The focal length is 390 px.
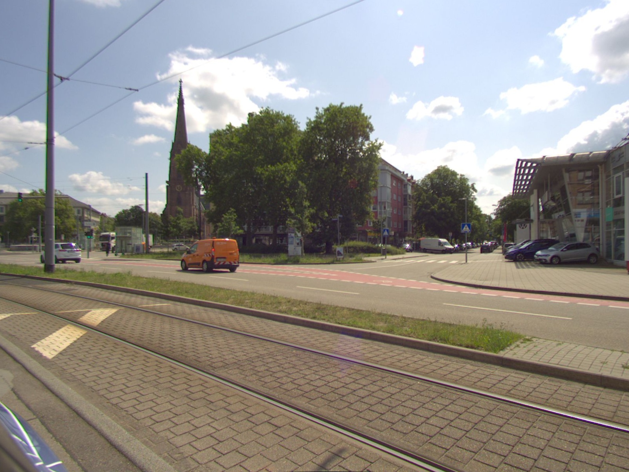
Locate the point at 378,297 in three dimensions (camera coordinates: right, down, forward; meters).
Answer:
(1.95, 1.81, 11.80)

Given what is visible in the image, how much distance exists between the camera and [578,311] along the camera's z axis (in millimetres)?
8914

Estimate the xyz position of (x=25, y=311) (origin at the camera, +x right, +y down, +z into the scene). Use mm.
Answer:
(-6555, 1663, 9259)

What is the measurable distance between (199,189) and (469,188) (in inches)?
2009

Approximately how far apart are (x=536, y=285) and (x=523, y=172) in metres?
20.1

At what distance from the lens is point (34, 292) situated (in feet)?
43.4

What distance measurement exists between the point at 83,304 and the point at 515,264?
88.0 ft

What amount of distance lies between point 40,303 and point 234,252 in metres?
10.9

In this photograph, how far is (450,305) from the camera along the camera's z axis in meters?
9.90

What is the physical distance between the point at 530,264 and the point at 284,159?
3479 centimetres

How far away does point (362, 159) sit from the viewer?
159 feet

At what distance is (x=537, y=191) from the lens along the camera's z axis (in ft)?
120

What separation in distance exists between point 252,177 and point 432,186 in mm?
41293

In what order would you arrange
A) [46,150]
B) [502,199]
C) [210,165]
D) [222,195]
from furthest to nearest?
[502,199], [210,165], [222,195], [46,150]

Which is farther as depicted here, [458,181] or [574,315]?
[458,181]

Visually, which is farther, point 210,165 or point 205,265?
point 210,165

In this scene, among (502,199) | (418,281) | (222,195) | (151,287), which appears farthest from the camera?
(502,199)

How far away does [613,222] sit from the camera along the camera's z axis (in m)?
24.8

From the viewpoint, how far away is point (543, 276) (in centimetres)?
1877

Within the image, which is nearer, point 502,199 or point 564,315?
point 564,315

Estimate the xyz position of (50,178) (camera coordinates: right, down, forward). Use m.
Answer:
(-12.25, -2.59, 18.87)

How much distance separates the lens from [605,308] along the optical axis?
9.51 meters

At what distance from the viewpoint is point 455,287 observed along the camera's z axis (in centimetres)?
1532
